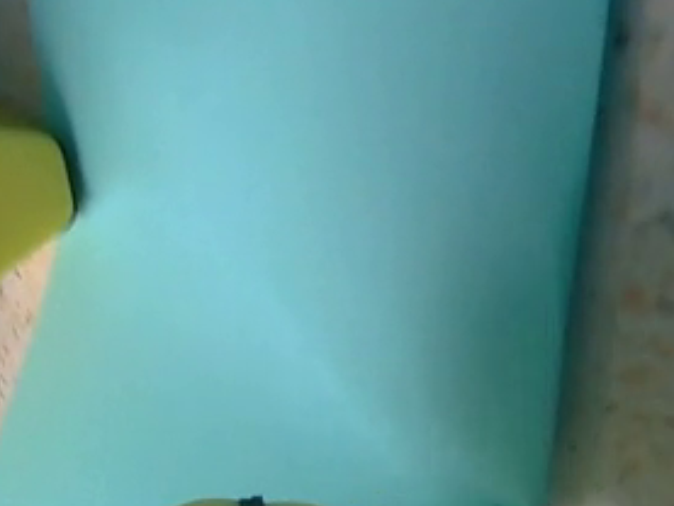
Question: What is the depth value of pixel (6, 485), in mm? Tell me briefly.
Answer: The range from the camera to pixel (6, 485) is 201 mm.

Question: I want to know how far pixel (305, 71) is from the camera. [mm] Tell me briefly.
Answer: Pixel (305, 71) appears at a camera distance of 108 mm.

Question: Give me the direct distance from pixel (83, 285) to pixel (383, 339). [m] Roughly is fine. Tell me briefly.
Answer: distance from pixel (83, 285) to pixel (383, 339) is roughly 0.06 m

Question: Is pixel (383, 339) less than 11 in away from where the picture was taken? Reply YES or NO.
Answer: YES.

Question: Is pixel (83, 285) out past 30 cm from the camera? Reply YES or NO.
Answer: NO.

